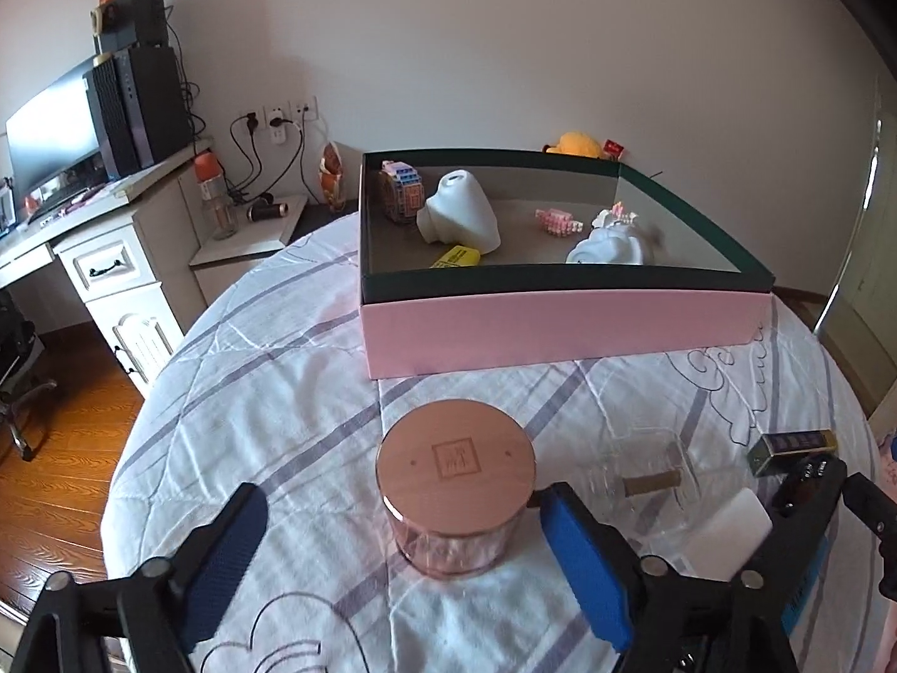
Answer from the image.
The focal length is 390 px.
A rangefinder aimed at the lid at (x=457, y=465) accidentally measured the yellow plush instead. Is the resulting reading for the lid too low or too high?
too high
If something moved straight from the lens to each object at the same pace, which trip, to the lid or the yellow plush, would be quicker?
the lid
